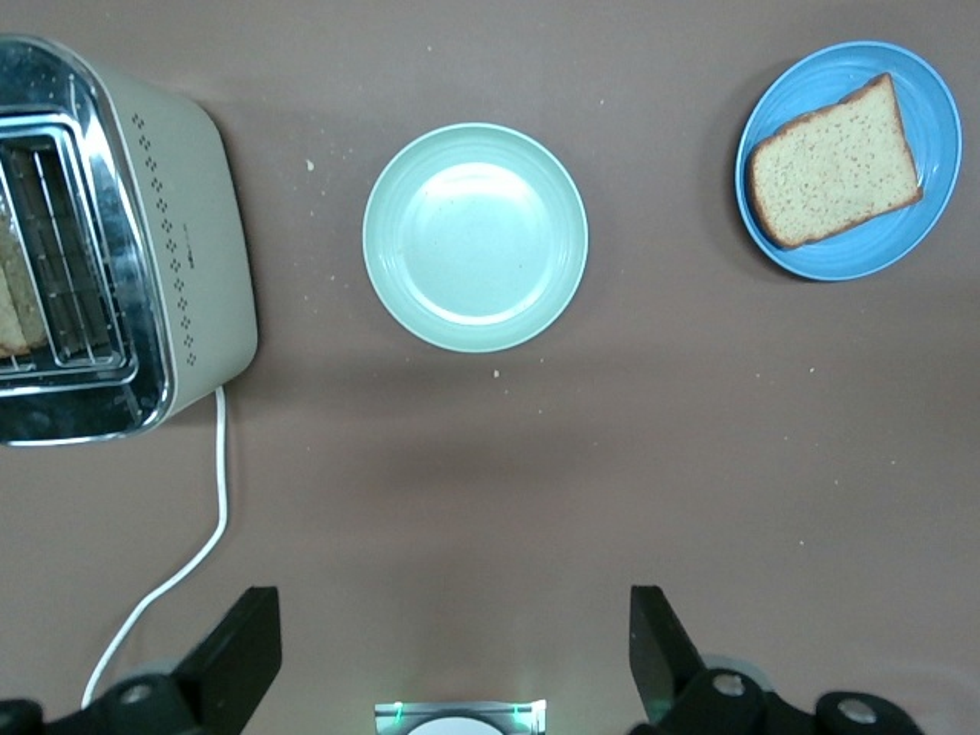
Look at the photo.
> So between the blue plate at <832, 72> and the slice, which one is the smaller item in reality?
slice
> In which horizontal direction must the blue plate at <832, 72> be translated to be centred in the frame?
left
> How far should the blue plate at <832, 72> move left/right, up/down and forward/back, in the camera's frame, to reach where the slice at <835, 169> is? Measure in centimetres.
0.7 to the right, 8.1 down and 0.7 forward
